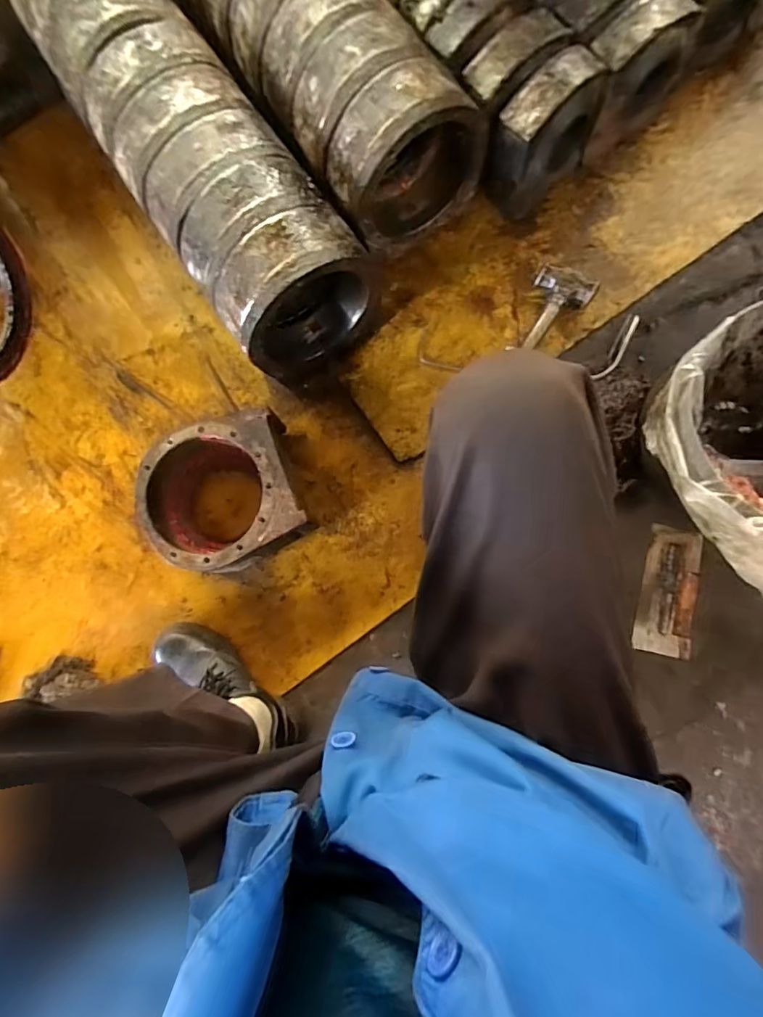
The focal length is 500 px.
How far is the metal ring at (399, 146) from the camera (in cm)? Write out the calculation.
Edge pixels: (338, 204), (471, 99)
Actual span ≈ 25.2 cm
Span in the image = sqrt((471 - 338)^2 + (204 - 99)^2) = 169 px
Depth = focal length * actual span / span in the image = 500 * 25.2 / 169 = 74.6 cm
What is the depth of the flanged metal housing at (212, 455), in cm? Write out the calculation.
Edge pixels: (137, 520), (286, 472)
Actual span ≈ 25.3 cm
Span in the image = sqrt((286 - 137)^2 + (520 - 472)^2) = 157 px
Depth = focal length * actual span / span in the image = 500 * 25.3 / 157 = 80.6 cm
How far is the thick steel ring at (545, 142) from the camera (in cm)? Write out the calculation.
Edge pixels: (605, 64), (489, 197)
Actual span ≈ 27.7 cm
Span in the image = sqrt((605 - 489)^2 + (197 - 64)^2) = 176 px
Depth = focal length * actual span / span in the image = 500 * 27.7 / 176 = 78.7 cm
